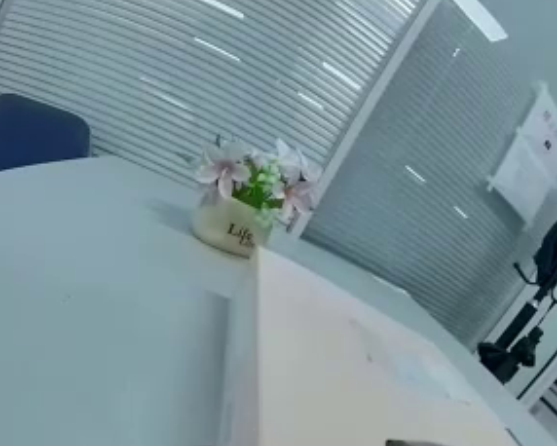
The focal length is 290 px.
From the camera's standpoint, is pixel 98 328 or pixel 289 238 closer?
pixel 98 328

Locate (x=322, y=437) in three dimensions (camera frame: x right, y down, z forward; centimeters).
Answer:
(1.5, 7.4, 8.3)

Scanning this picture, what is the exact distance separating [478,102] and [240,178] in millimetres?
896

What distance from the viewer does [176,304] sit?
0.236m

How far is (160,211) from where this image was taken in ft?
1.513

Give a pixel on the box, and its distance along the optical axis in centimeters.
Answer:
(297, 386), 9.9 centimeters

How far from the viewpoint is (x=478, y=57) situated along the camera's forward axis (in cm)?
80.0

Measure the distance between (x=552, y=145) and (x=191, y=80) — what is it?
125.0 cm

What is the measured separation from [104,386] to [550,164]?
55.77 inches

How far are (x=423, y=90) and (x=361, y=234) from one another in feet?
1.565

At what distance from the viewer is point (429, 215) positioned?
915 mm

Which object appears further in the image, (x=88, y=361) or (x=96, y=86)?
(x=96, y=86)

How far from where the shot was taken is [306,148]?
32.24 inches

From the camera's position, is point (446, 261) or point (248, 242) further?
point (446, 261)

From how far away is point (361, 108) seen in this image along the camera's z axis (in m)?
0.791

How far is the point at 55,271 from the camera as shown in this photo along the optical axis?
0.198m

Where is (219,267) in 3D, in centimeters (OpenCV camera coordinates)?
(-7.3, 5.4, 35.5)

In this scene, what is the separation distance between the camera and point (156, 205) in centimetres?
48.4
